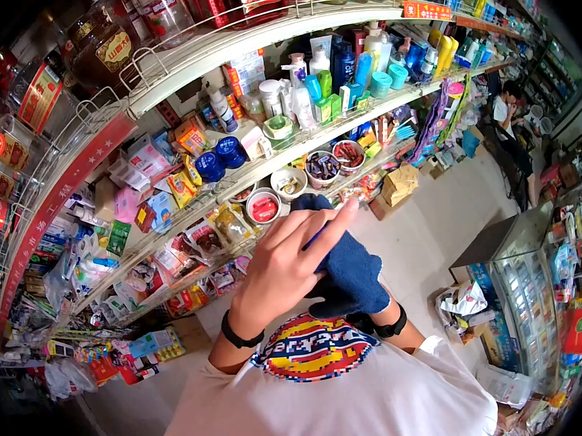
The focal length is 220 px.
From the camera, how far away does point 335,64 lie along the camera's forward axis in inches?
23.79

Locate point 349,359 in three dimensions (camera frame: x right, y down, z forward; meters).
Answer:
(0.086, 0.204, 0.267)

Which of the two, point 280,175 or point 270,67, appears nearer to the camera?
point 270,67

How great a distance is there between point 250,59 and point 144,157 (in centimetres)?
41.7

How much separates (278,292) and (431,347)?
34.6cm

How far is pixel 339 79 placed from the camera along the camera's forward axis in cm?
61.0

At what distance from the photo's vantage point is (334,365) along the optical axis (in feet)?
0.866

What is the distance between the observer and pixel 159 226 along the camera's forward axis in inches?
23.12

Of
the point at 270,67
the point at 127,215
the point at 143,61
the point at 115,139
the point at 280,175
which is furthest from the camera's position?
the point at 280,175

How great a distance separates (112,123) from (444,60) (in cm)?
113.1

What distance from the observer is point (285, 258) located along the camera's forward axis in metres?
0.236

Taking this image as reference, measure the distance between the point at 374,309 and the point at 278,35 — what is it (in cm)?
43.0

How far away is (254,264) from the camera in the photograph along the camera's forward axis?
0.886 feet

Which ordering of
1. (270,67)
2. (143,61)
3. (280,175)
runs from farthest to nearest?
(280,175), (270,67), (143,61)

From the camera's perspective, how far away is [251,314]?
268 millimetres

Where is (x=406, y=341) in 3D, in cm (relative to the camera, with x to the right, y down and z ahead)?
(20.9, 21.9, 31.6)

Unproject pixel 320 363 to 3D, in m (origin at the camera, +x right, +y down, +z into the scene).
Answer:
(0.045, 0.214, 0.275)

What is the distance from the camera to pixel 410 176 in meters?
1.332

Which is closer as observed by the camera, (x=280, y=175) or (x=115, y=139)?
(x=115, y=139)

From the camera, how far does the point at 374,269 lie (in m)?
0.279

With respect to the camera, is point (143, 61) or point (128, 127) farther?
point (143, 61)

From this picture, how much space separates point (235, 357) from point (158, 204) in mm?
516

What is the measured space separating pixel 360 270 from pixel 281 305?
0.107 m
